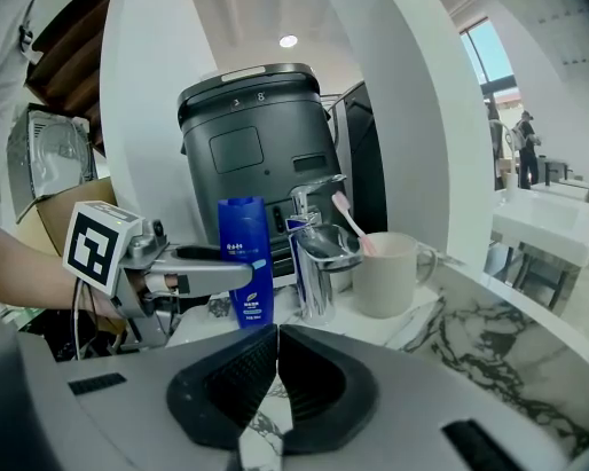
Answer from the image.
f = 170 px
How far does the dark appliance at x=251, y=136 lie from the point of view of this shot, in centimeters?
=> Approximately 49.0 cm.
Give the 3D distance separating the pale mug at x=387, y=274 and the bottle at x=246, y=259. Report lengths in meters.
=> Around 0.160 m.
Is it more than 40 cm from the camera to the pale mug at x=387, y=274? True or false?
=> False.
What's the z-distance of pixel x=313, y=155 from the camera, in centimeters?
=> That's 54.7 cm.
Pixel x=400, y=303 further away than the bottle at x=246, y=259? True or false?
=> True.
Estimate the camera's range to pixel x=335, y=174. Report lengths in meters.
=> Estimated at 0.591 m.
